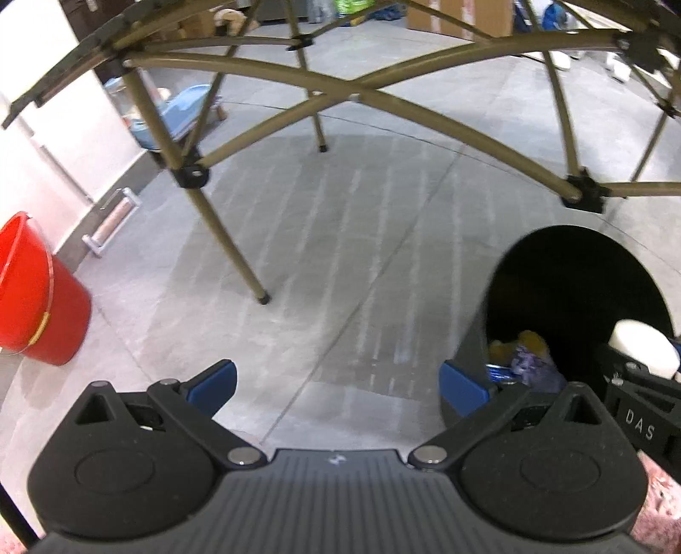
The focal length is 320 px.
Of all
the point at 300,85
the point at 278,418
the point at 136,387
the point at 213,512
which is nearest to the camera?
the point at 213,512

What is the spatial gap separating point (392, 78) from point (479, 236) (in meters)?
0.46

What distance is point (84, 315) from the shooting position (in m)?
0.61

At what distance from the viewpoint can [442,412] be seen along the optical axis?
410 mm

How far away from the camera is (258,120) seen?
907 millimetres

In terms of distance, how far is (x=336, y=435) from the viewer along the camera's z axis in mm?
446

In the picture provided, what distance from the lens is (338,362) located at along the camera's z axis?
50.3 cm

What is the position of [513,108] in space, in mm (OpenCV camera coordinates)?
(551, -559, 785)

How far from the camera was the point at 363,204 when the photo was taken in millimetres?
655

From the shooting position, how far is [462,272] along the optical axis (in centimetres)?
54.5

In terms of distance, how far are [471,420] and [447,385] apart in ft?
0.18

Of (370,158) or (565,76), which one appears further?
(565,76)

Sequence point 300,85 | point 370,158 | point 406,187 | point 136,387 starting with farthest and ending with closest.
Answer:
point 370,158
point 406,187
point 136,387
point 300,85

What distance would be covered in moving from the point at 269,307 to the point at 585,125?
1125 mm

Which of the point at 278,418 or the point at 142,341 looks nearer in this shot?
the point at 278,418

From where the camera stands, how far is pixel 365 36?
48.95 inches

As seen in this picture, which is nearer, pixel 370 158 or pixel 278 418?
pixel 278 418

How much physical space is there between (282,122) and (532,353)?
0.38 metres

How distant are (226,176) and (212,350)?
47.8 centimetres

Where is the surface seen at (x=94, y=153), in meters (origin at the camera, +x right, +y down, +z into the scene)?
(-0.695, -0.372, 0.644)

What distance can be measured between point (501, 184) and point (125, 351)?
917 mm

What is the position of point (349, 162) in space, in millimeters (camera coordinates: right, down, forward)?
(24, -295, 729)

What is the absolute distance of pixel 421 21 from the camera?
3.853 feet
